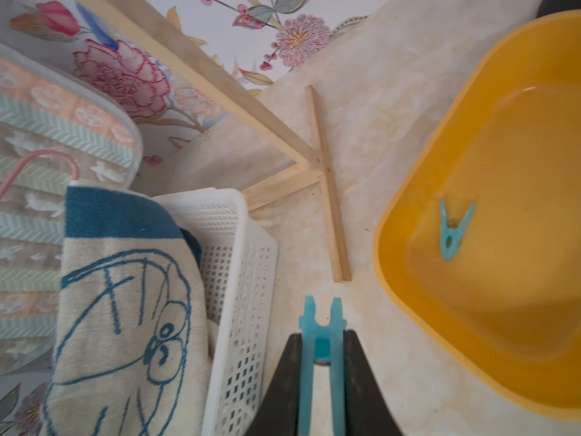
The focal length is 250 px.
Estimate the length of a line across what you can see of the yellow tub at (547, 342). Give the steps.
Physical span: about 25.4 cm
Opposite edges: (527, 23), (527, 407)
Span in pixels = 407 - 23 = 384 px
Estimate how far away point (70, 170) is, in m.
0.32
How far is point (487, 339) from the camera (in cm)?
20.3
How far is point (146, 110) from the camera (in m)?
0.46
